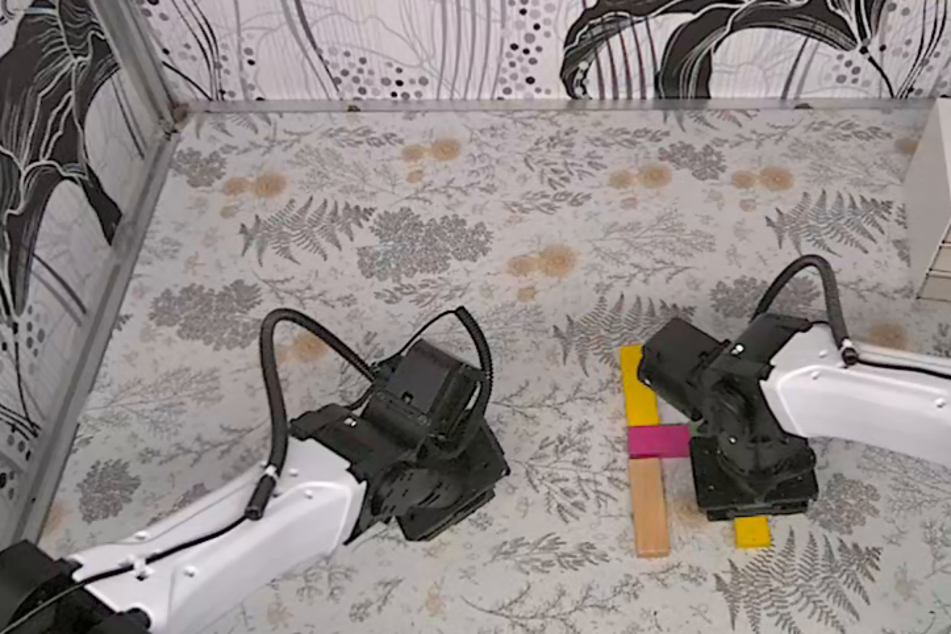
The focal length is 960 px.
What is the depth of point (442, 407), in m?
0.706
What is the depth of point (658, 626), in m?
0.833
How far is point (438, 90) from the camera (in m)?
1.266
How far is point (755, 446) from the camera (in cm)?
72.6
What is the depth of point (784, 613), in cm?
84.2
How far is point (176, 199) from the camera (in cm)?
114.9
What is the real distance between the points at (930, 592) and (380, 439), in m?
0.529
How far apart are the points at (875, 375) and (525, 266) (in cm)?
54.4
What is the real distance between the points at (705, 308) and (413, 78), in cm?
48.8
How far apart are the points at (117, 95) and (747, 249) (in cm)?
78.3
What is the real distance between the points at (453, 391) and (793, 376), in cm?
24.6
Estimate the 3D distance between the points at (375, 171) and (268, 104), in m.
0.209
